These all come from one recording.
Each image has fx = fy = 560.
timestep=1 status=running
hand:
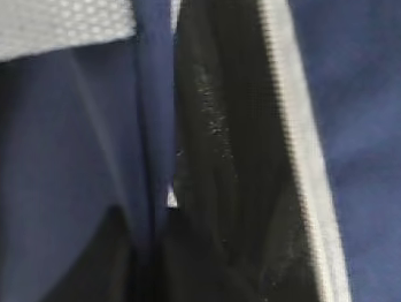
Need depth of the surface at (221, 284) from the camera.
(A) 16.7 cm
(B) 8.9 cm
B
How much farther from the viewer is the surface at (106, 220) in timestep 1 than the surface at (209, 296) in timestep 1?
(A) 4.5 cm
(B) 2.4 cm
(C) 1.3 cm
B
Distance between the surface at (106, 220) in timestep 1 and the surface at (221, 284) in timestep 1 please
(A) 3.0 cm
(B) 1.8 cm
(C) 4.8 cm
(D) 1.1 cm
A
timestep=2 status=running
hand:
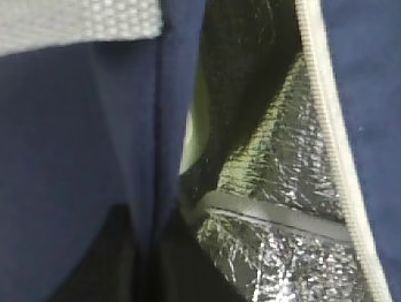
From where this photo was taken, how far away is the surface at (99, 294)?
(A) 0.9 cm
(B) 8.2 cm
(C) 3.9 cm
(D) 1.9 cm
B
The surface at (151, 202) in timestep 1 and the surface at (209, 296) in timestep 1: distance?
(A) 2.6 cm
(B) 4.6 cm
A
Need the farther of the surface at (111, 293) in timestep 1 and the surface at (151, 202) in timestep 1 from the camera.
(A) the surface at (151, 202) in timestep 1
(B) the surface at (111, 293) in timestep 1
A
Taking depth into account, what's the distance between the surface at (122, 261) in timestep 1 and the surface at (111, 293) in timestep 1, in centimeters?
1.0 cm
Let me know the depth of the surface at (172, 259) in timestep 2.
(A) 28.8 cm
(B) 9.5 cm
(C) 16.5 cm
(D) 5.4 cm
B
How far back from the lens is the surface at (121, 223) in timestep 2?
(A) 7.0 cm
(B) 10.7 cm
B
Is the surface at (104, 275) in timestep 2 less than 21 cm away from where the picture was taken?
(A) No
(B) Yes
B
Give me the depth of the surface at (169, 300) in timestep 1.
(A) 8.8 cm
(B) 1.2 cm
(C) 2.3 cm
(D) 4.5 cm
A
